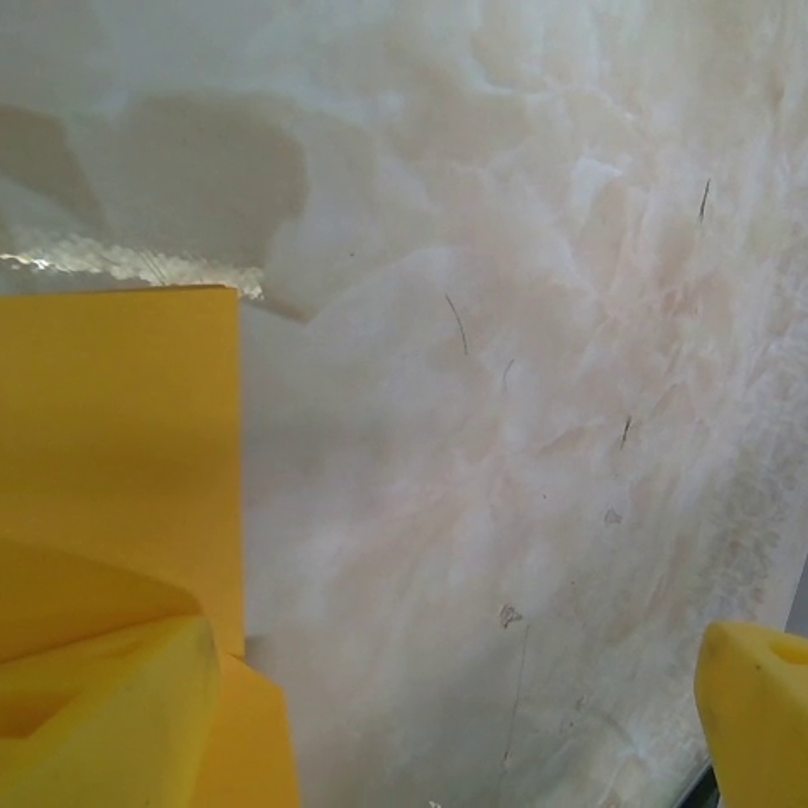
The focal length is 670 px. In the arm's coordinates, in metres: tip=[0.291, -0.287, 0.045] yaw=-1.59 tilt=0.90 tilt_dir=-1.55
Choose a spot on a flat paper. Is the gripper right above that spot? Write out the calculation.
Flat paper: at (78, 423)
Spot straight below the gripper: (312, 565)
Error right in the image: about -0.031 m
Error up in the image: about 0.037 m
Image right, in the arm's axes = (cos(yaw), sin(yaw)) = (cos(-1.59), sin(-1.59)) = (-0.019, -1.000)
Image up, in the arm's axes = (-sin(yaw), cos(yaw)) = (1.000, -0.019)
Move = error right * image right + error up * image up = -0.031 * (-0.019, -1.000) + 0.037 * (1.000, -0.019) = (0.038, 0.030) m
Goal = tip + move = (0.291, -0.287) + (0.038, 0.030) = (0.329, -0.257) m
Distance to move = sqrt(0.038^2 + 0.030^2) = 0.048 m
Lined up (within 0.02 m)? 0.048 >= 0.02, so no
